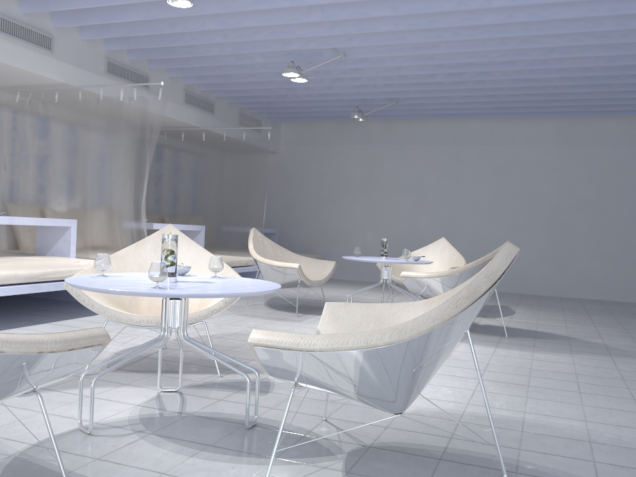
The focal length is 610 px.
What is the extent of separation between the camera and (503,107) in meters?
8.14

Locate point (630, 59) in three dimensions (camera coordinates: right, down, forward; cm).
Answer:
(291, -167, 572)

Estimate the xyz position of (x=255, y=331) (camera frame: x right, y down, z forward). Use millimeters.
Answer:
(-180, 268, 1763)

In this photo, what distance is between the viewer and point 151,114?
5395 mm

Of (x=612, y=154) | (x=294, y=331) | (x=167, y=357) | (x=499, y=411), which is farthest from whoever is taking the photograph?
(x=612, y=154)

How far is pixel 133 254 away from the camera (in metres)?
3.50

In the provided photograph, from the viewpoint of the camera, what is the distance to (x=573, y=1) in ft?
14.1

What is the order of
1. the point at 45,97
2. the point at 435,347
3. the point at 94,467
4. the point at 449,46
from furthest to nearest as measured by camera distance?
the point at 45,97, the point at 449,46, the point at 94,467, the point at 435,347

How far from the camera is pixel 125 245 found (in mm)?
5448

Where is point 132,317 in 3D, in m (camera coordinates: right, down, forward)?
(-0.90, 0.38, 2.97)

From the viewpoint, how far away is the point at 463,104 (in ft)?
26.2

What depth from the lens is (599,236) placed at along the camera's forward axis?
845cm

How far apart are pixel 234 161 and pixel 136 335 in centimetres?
380

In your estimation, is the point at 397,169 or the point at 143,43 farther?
the point at 397,169

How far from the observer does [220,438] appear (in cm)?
218

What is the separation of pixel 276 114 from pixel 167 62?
9.19 feet

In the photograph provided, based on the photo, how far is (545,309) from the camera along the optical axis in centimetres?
692

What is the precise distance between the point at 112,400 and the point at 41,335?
1200mm

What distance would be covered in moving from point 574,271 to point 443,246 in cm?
296

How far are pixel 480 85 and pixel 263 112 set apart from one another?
12.0ft

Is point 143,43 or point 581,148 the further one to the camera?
point 581,148

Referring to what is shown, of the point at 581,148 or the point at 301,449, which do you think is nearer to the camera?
the point at 301,449

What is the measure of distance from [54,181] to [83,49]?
4.24ft
